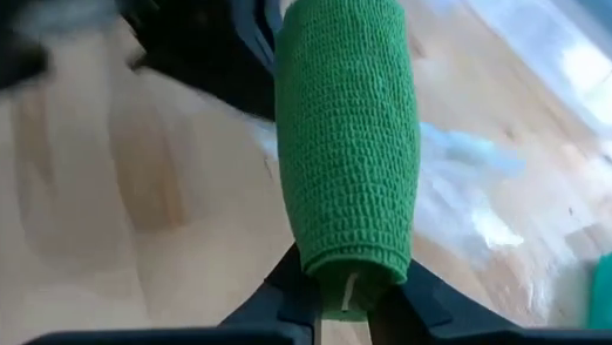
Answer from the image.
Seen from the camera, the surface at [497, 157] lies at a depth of 11.3 in.
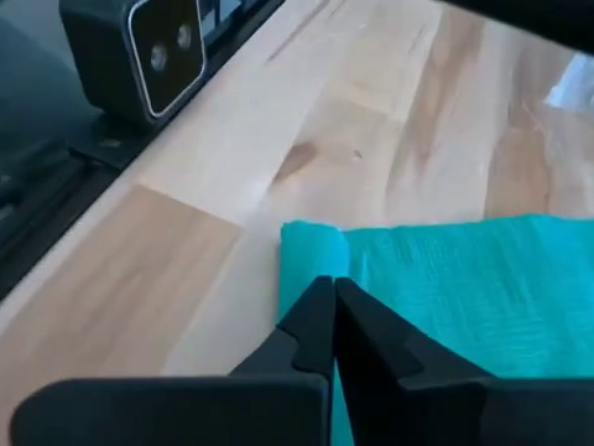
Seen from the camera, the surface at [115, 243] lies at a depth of 5.3 in.
